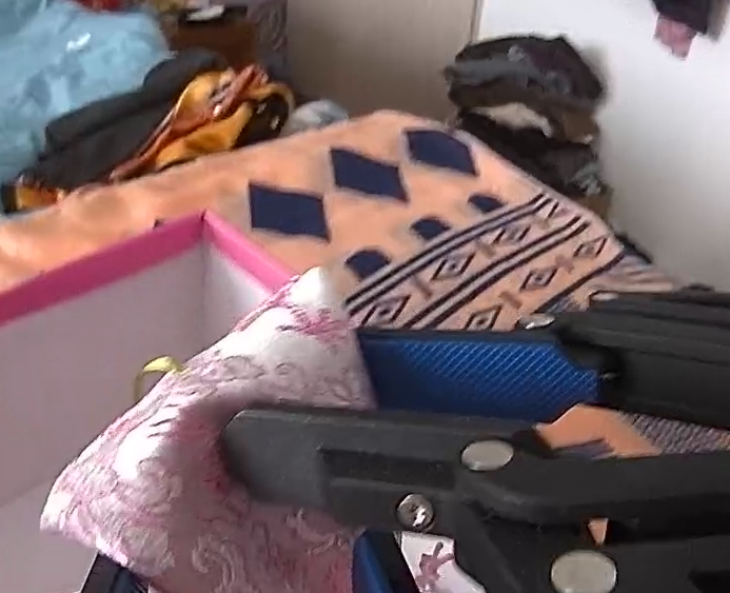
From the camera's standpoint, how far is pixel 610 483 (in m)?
0.073

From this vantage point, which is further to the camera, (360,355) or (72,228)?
(72,228)

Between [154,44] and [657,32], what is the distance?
109.2 centimetres

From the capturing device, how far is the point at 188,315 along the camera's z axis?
251mm

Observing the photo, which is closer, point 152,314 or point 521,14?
point 152,314

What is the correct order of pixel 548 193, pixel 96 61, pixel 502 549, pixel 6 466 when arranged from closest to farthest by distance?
pixel 502 549
pixel 6 466
pixel 548 193
pixel 96 61

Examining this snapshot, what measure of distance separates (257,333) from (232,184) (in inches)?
13.87

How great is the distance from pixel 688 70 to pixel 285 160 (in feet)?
4.020

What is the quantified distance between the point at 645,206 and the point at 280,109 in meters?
1.153

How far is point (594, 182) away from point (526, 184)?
3.682 ft

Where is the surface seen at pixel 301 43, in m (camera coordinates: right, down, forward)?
(-0.205, -0.949, 2.297)

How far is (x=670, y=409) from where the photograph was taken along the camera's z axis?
122 mm

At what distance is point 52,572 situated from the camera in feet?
0.707

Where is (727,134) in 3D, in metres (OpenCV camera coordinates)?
(0.831, -0.385, 1.282)

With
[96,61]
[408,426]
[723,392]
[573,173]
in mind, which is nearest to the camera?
[408,426]

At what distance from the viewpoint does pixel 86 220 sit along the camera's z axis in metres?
0.401

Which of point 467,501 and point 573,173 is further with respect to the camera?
point 573,173

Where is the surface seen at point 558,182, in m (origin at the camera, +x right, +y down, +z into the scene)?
(0.453, -0.268, 1.450)

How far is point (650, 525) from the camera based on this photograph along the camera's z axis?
0.070 m

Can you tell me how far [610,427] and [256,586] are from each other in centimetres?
26.8

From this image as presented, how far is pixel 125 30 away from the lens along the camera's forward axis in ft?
3.455

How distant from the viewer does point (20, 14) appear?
125.3 centimetres

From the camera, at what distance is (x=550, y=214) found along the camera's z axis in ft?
1.580
